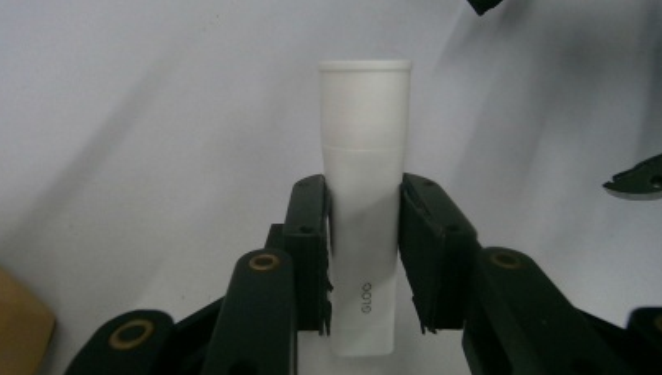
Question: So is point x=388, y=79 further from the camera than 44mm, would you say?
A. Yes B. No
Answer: A. Yes

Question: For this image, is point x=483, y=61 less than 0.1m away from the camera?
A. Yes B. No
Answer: B. No

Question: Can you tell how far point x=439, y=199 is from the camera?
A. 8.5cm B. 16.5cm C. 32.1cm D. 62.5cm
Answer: A. 8.5cm

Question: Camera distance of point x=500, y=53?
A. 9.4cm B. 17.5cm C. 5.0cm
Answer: B. 17.5cm

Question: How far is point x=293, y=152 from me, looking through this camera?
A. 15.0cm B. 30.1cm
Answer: A. 15.0cm

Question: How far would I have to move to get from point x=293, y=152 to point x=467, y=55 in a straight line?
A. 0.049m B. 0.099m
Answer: B. 0.099m

